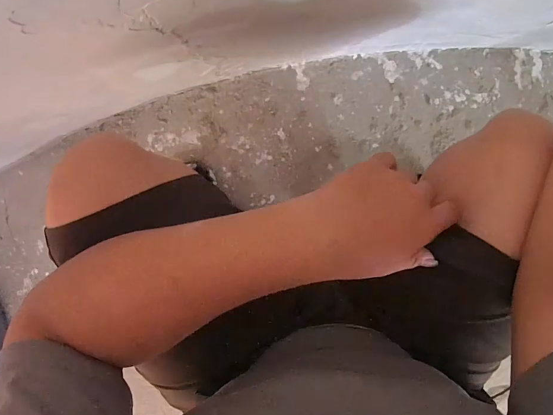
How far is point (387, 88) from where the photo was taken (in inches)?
24.59

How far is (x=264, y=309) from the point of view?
41.1cm

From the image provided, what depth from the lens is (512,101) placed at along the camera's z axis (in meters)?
0.613

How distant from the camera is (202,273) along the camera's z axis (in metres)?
0.225

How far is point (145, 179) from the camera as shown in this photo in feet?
0.910

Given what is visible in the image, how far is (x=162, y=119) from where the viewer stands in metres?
0.650

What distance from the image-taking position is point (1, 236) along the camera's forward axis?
2.369 ft
